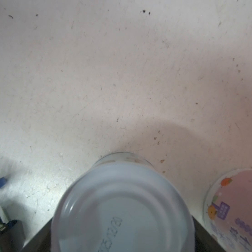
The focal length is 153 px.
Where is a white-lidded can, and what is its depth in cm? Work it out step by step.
Location: (123, 217)
Endpoints: (55, 212), (189, 212)
Size in pixels = 189 - 55 = 134 px
Actual size ≈ 6.9 cm
Depth = focal length · actual size / size in pixels = 153 · 6.9 / 134 = 7.9 cm
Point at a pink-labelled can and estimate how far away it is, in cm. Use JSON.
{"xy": [244, 213], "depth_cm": 9.9}
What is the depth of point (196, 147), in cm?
14.1
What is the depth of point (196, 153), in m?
0.141
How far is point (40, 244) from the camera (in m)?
0.068
